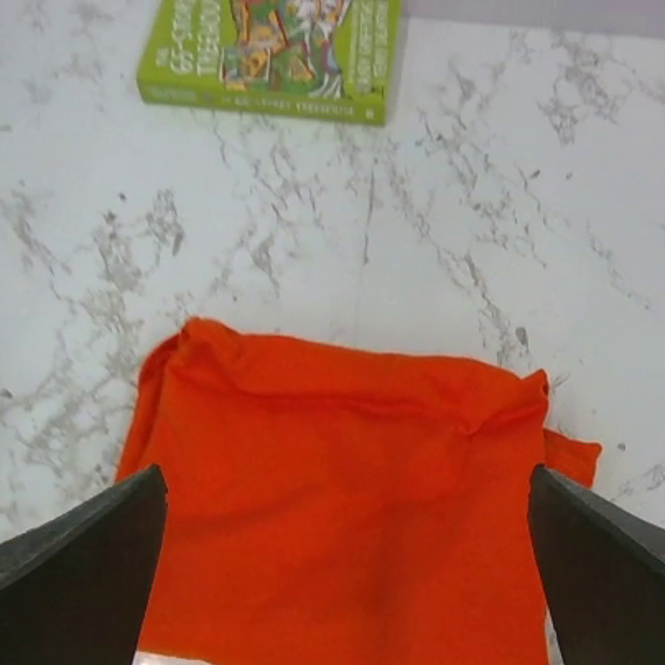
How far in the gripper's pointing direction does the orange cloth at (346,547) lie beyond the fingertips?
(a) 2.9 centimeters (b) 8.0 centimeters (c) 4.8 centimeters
b

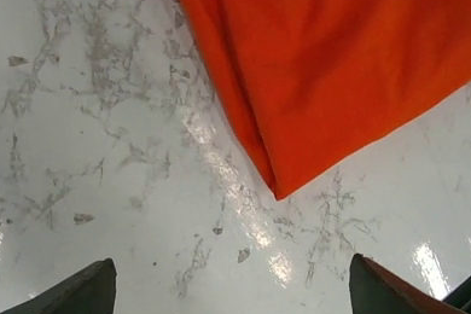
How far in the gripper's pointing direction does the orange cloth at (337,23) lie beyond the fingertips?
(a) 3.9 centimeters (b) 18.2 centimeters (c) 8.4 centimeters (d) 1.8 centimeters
b

